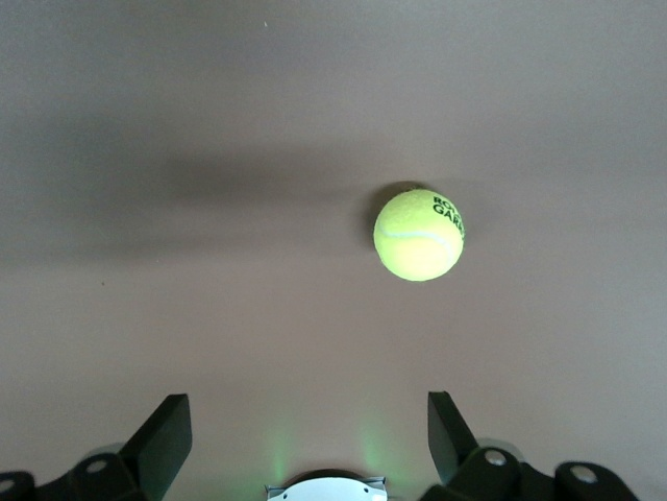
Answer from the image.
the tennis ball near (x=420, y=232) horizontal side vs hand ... right
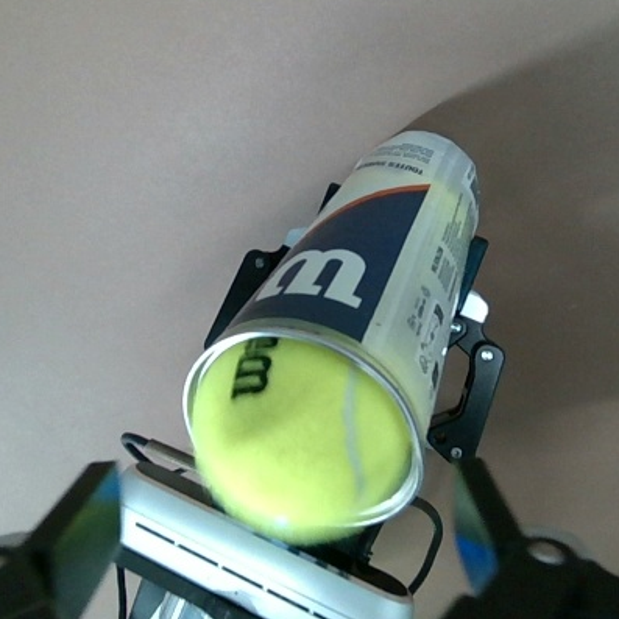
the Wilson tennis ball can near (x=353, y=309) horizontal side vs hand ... right
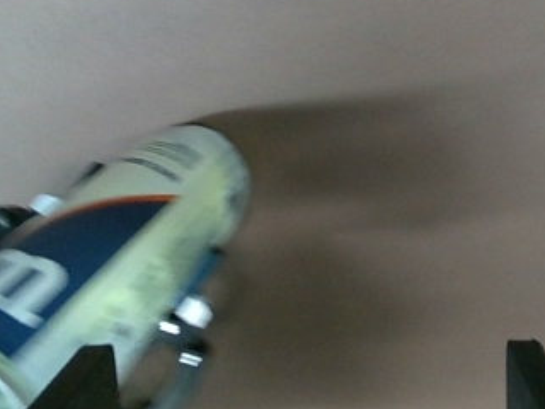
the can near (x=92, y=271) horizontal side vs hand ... left
